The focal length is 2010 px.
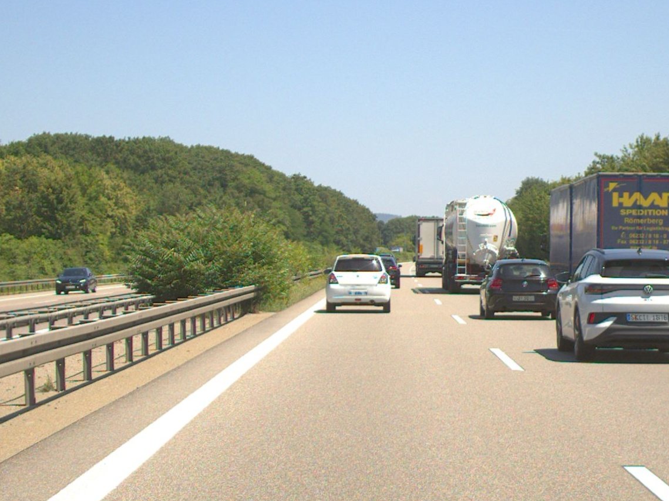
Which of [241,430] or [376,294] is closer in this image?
[241,430]

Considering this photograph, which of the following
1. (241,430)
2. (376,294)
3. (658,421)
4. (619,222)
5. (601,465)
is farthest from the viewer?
(619,222)

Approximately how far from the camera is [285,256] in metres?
51.9

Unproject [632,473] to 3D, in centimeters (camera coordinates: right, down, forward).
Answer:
(208, 154, 1392)

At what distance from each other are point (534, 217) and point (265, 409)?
57.7 metres

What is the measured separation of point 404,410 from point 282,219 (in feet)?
115

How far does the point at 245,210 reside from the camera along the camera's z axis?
51.3m

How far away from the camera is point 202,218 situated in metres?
51.5

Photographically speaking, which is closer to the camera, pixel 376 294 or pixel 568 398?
pixel 568 398

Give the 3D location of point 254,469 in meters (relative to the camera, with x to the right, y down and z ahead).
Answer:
(-0.56, 1.53, 14.16)

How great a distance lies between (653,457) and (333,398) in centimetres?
612

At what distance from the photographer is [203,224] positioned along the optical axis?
51.5 meters

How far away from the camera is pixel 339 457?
14.8m

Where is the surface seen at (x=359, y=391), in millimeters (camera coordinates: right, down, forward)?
(270, 1512, 21796)

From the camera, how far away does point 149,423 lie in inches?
702

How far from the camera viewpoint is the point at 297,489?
12894 mm

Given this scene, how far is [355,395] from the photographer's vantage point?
2132 cm

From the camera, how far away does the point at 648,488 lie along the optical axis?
13.0 m

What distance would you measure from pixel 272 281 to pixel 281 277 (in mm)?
332

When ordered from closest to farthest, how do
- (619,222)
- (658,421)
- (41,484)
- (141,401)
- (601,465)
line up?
(41,484) → (601,465) → (658,421) → (141,401) → (619,222)

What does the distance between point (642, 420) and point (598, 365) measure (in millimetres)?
8944

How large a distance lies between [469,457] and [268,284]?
35.8 m

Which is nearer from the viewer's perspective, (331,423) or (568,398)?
(331,423)
